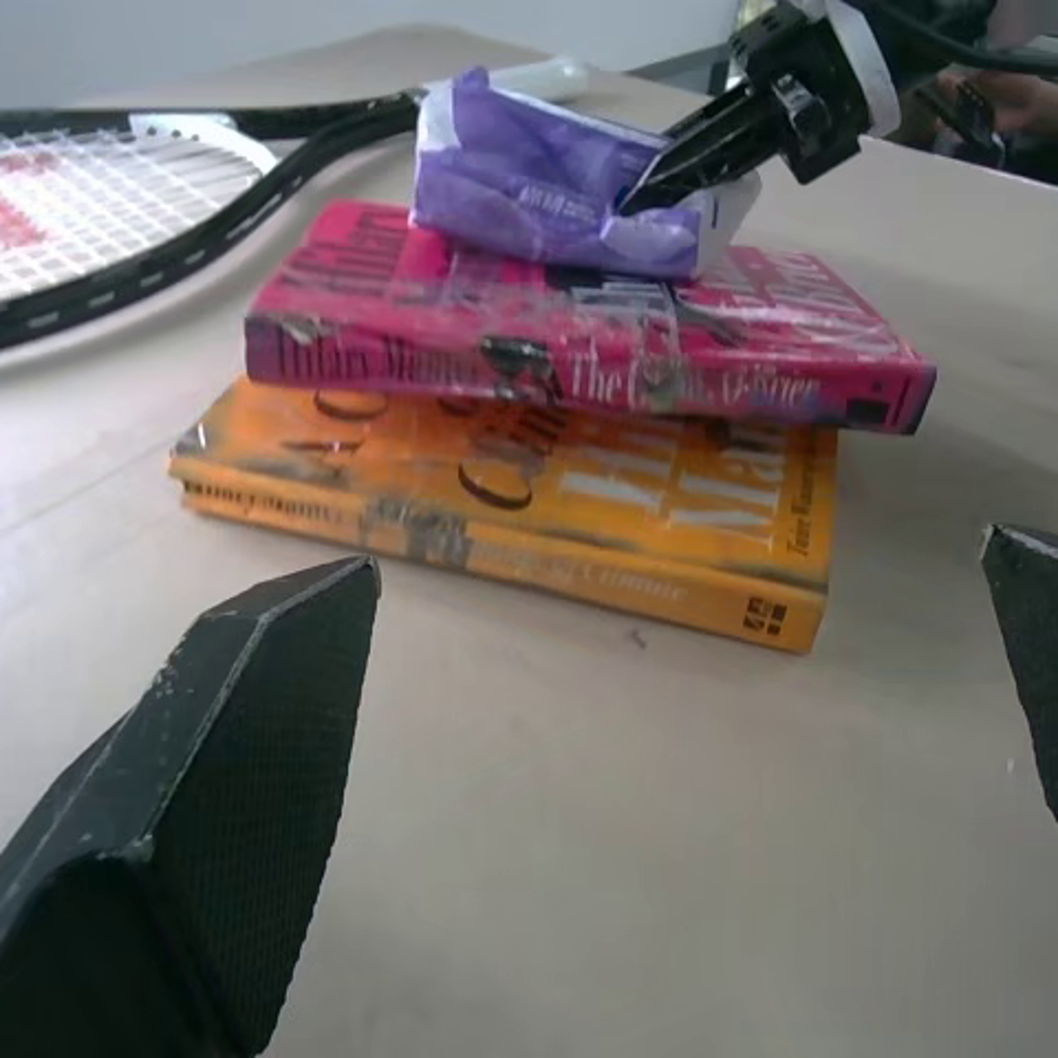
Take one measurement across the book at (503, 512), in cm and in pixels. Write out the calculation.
Real size ≈ 21.6 cm
Endpoints: (184, 486), (832, 540)
Size in pixels = √((832 − 184)² + (540 − 486)²) = 650 px
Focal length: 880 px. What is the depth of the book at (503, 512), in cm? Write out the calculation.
Depth = focal length × real size ÷ size in pixels = 880 × 21.6 ÷ 650 = 29.2 cm
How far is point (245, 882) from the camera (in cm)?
6.8
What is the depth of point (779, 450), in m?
0.32
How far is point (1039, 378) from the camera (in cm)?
41.9
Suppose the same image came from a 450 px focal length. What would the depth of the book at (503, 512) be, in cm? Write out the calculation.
Depth = focal length × real size ÷ size in pixels = 450 × 21.6 ÷ 650 = 15.0 cm
